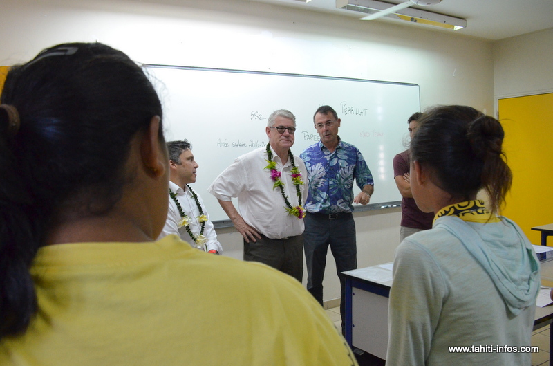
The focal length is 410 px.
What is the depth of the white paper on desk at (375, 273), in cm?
243.0
